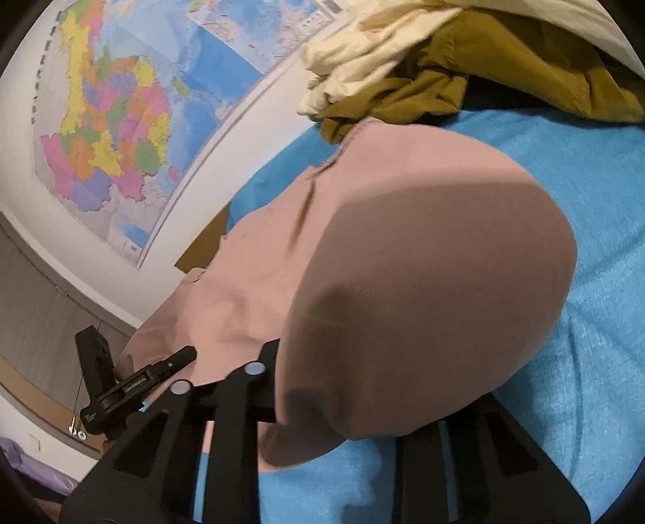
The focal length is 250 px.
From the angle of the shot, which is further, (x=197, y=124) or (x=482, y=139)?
(x=197, y=124)

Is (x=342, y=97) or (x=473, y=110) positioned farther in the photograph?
(x=342, y=97)

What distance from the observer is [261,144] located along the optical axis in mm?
363

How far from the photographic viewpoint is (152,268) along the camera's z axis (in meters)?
0.71

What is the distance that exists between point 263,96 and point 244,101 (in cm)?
3.2

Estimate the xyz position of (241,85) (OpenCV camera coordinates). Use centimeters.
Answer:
(-12.1, -26.0, 28.2)

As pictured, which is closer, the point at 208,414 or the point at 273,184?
the point at 208,414

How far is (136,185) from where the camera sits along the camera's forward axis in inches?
17.35

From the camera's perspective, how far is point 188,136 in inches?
13.76

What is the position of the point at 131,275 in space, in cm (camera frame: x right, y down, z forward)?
(-76.5, 4.5, 77.5)

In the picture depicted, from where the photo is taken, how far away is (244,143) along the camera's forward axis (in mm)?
362

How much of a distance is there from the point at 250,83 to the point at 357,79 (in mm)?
199

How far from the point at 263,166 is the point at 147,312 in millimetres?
1170

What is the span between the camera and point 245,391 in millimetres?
66

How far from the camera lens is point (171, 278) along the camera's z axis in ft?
2.42

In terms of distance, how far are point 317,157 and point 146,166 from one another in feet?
1.22

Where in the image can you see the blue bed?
[596, 225]

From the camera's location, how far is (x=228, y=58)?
24.6 centimetres
